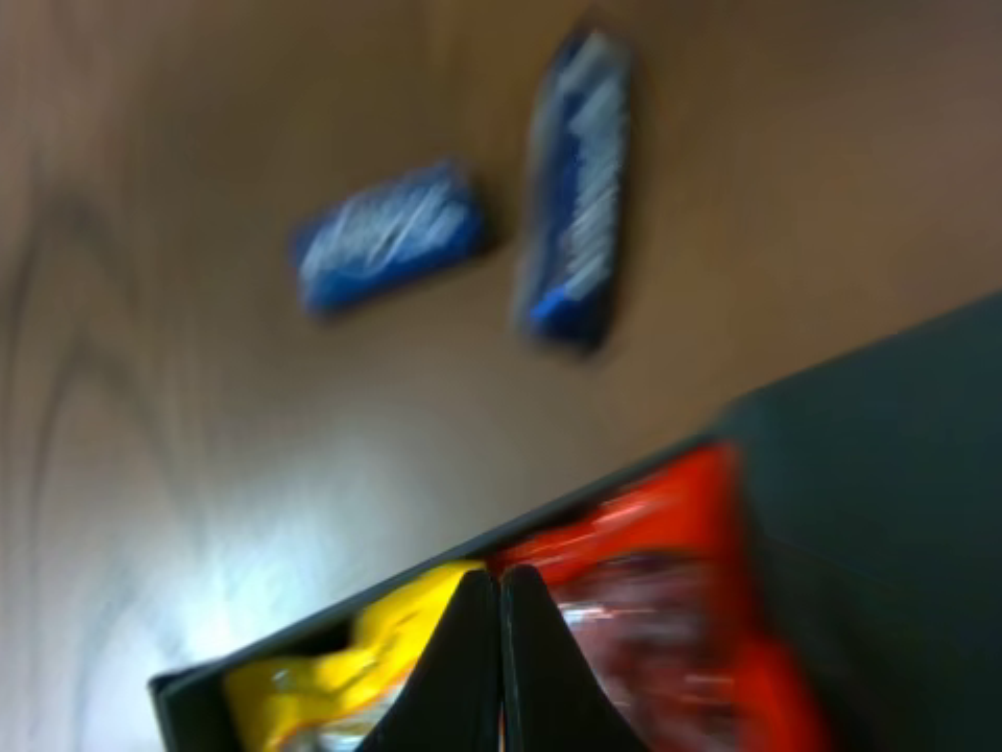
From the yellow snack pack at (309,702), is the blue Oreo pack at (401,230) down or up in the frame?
up
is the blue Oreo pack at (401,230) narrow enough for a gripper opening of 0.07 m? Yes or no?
yes
